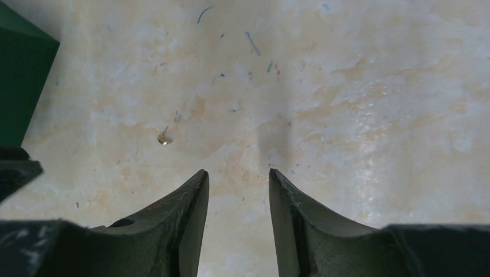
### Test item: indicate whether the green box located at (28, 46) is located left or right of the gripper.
From what I can see, left.

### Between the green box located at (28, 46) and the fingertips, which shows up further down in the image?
In the image, the fingertips appear further down.

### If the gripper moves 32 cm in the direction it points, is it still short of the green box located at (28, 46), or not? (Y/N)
N

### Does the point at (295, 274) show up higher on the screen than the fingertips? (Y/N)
N.

